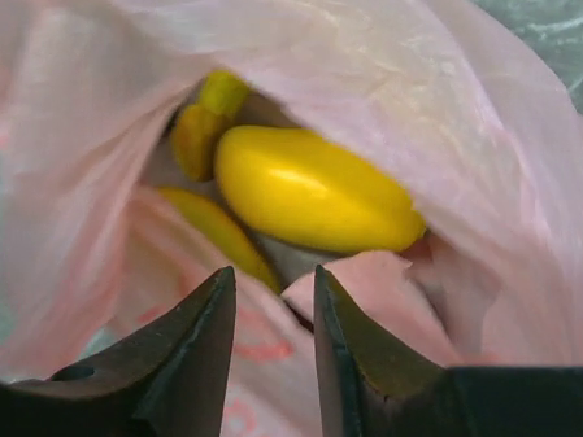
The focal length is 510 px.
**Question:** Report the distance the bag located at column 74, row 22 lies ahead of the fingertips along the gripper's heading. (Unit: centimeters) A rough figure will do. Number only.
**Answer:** 10

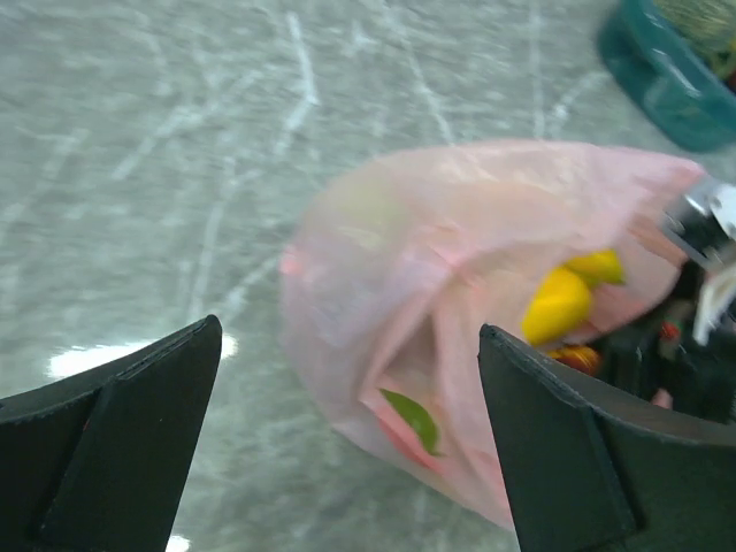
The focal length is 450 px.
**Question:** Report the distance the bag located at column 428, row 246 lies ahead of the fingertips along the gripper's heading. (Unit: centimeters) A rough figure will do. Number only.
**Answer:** 8

